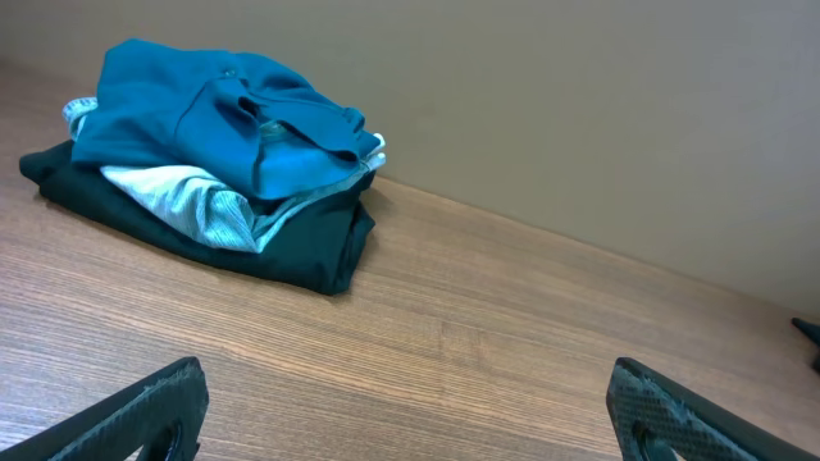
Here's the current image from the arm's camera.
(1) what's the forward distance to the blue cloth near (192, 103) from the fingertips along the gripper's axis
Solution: 0.318 m
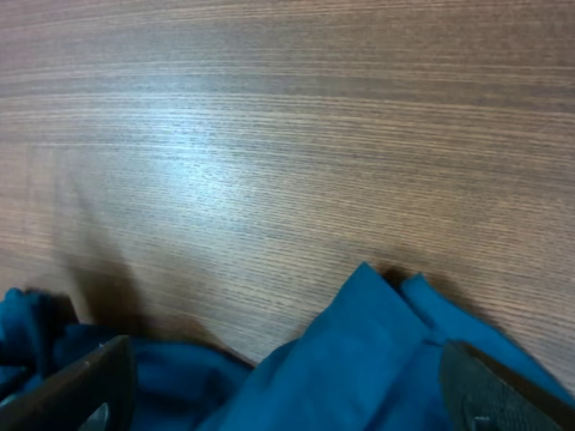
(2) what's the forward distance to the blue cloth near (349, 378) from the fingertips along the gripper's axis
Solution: 0.092 m
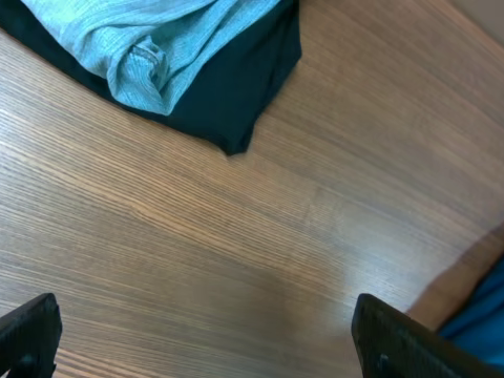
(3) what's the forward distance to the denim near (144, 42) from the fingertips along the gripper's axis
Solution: 0.190 m
